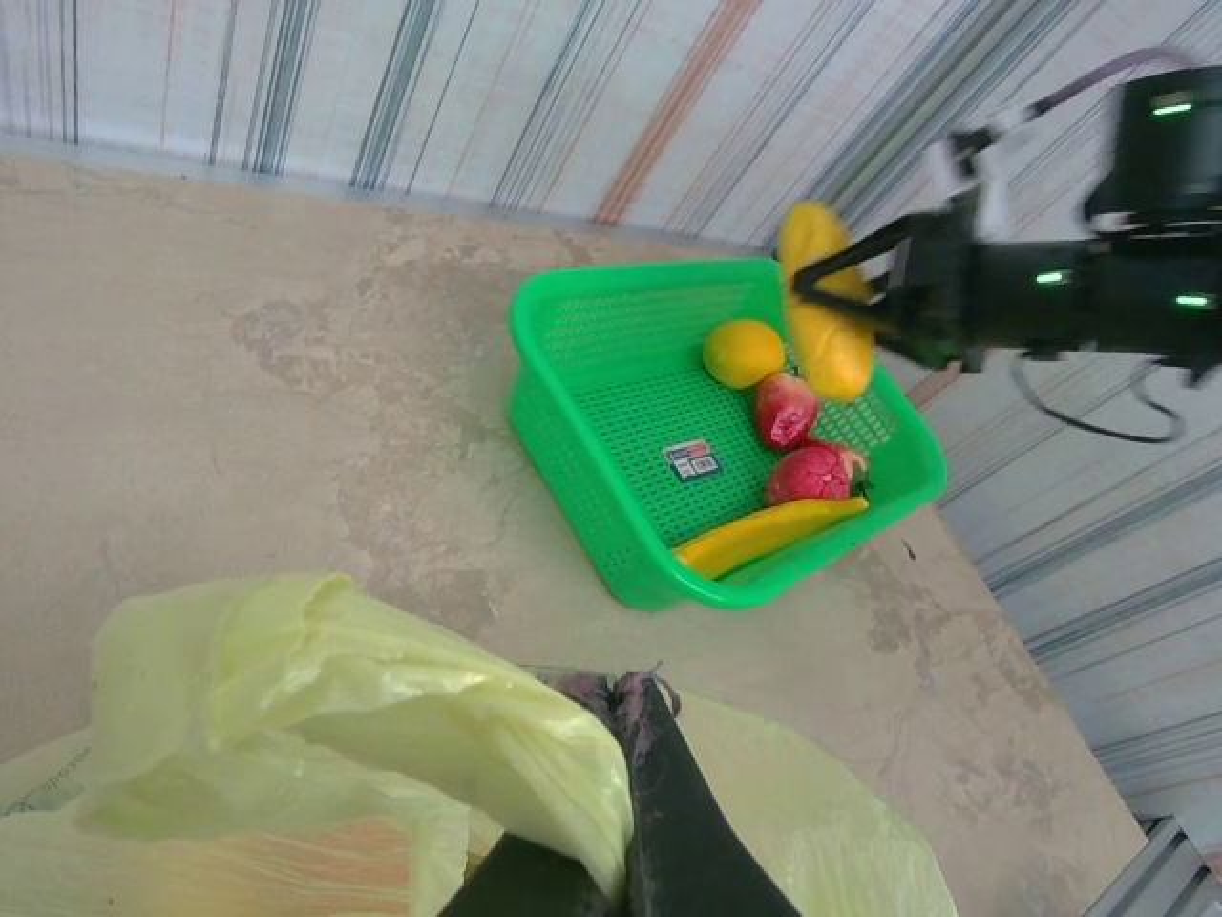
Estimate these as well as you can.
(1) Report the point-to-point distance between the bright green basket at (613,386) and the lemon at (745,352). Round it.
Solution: 13 cm.
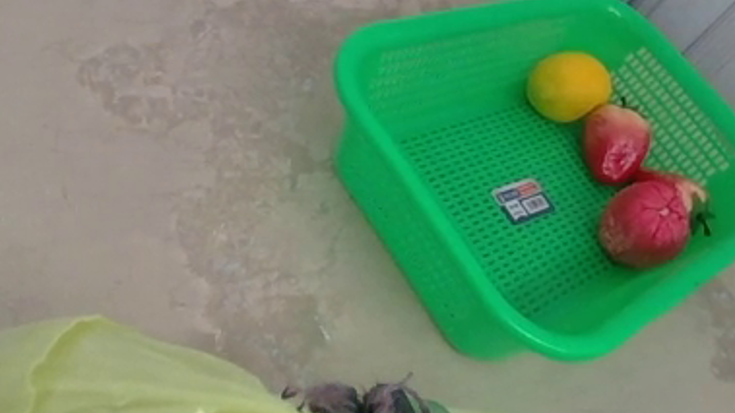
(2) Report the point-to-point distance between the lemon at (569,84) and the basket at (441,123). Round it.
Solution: 13 cm.
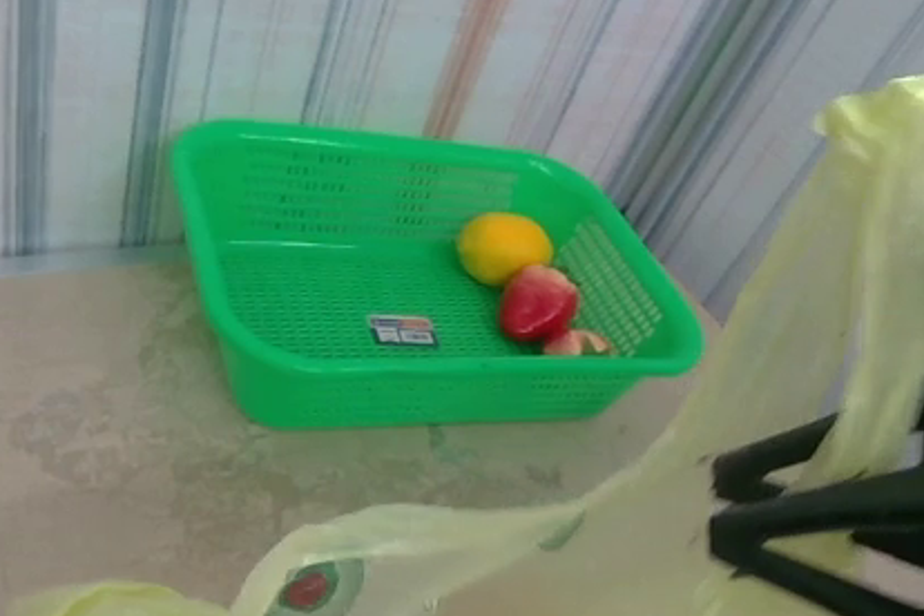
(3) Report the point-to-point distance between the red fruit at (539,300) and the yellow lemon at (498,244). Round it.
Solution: 6 cm.
